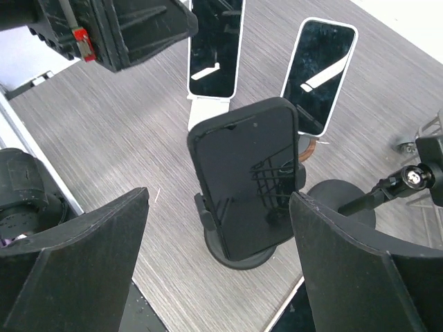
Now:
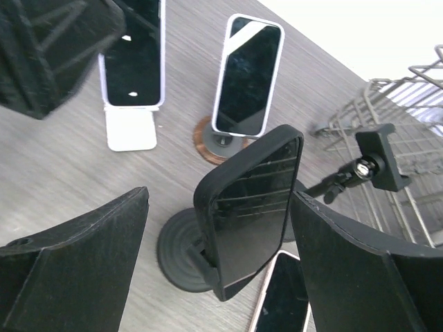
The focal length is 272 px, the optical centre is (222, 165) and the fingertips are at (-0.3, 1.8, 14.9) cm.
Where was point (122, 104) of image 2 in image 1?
[200, 94]
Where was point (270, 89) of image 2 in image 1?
[337, 91]
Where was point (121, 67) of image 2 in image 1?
[203, 61]
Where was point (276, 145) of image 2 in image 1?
[261, 109]
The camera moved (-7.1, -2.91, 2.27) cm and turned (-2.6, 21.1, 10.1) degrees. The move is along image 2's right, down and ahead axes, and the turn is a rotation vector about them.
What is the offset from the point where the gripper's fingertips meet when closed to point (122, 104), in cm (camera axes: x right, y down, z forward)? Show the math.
Match in image 1: (200, 94)
Lens distortion: small
With the camera's turn undone = (200, 94) rotated by (2.6, -21.1, -10.1) degrees = (75, 87)
Disparity in x = 75 − 122 = -47 px
Pixels from centre = 75 − 222 = -147 px
Depth = (focal length × move right − pixels from centre × move ahead) / disparity = (272 × (-7.1) − (-147) × 2.27) / (-47) = (-1931.2 − (-333.69)) / (-47) = -1597.51 / (-47) = 34.0 cm
Right of the camera = (x − centre x) × depth / focal length = (122 − 222) × 34.0 / 272 = -12.5 cm
Down from the camera = (y − centre y) × depth / focal length = (104 − 165) × 34.0 / 272 = -7.6 cm
Offset = (right, down, depth) − fingertips = (-12.5, -7.6, 34.0) − (-0.3, 1.8, 14.9) = (-12.2, -9.4, 19.1) cm
Between the fingers? no
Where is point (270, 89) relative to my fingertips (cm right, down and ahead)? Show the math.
Match in image 1: (337, 91)
Lens distortion: small
With the camera's turn undone = (337, 91) rotated by (2.6, -21.1, -10.1) degrees = (217, 74)
Disparity in x = 217 − 270 = -53 px
Pixels from centre = 217 − 222 = -5 px
Depth = (focal length × move right − pixels from centre × move ahead) / disparity = (272 × (-7.1) − (-5) × 2.27) / (-53) = (-1931.2 − (-11.35)) / (-53) = -1919.85 / (-53) = 36.2 cm
Right of the camera = (x − centre x) × depth / focal length = (270 − 222) × 36.2 / 272 = 6.4 cm
Down from the camera = (y − centre y) × depth / focal length = (89 − 165) × 36.2 / 272 = -10.1 cm
Offset = (right, down, depth) − fingertips = (6.4, -10.1, 36.2) − (-0.3, 1.8, 14.9) = (6.7, -11.9, 21.3) cm
Between the fingers? no
